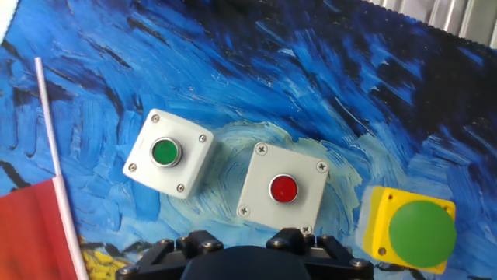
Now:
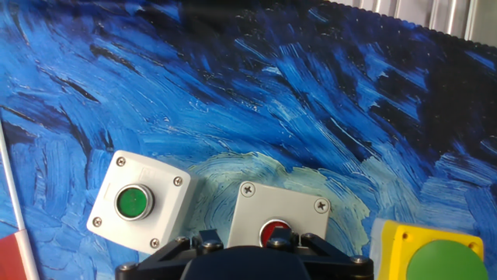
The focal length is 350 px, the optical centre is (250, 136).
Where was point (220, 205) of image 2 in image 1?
[233, 166]
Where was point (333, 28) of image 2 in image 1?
[344, 18]
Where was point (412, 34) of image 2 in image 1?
[413, 28]
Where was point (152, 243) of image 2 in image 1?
[178, 188]
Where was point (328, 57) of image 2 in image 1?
[337, 44]
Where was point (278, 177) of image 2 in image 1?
[285, 145]
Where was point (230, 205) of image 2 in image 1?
[241, 167]
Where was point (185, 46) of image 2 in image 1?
[211, 24]
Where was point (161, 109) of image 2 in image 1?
[187, 79]
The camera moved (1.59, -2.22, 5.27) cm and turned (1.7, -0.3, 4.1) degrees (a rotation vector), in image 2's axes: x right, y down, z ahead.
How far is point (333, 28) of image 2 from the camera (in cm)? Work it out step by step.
Same point in image 1: (344, 18)
Lens distortion: small
Without the rotation = (344, 18) rotated by (-1.7, 0.3, -4.1) degrees = (337, 23)
Parallax in y = 23 - 28 = -5 px, too small to triangulate
Depth ≈ 38.4 cm
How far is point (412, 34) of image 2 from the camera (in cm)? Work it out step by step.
Same point in image 1: (413, 28)
Lens distortion: small
Without the rotation = (413, 28) rotated by (-1.7, 0.3, -4.1) degrees = (406, 28)
Parallax in x = 406 - 412 = -6 px, too small to triangulate
Depth ≈ 38.1 cm
